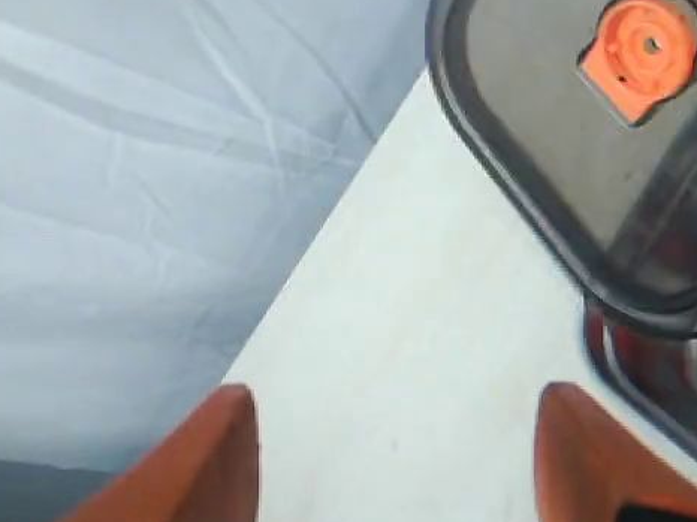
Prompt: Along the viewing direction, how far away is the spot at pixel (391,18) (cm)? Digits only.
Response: 60.2

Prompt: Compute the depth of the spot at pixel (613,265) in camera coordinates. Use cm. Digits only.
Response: 30.0

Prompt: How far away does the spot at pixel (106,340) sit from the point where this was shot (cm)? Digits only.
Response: 70.3

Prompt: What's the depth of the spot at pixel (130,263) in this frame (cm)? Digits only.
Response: 66.1

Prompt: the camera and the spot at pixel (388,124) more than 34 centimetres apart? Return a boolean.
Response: True

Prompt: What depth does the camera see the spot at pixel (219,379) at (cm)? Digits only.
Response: 77.7

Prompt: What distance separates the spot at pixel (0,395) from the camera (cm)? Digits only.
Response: 70.3

